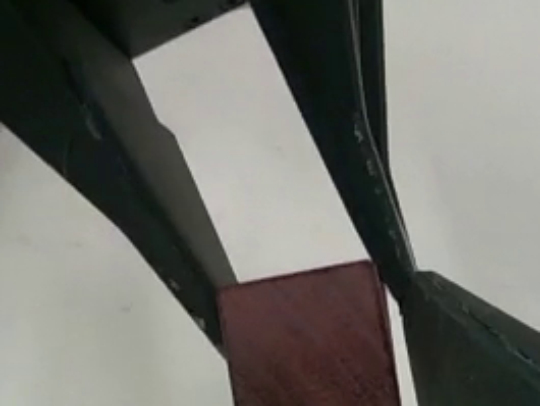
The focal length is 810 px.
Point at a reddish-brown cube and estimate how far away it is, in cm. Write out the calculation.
Position in the image: (306, 335)
Edge pixels: (229, 365), (390, 340)
Apparent span = √((390 − 229)² + (365 − 340)²) = 163 px
Real span ≈ 3.0 cm
Distance from the camera = focal length × real span / apparent span = 810 × 3.0 / 163 = 14.9 cm
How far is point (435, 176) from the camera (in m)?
0.498
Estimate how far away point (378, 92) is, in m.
0.176
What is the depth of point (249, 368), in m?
0.151
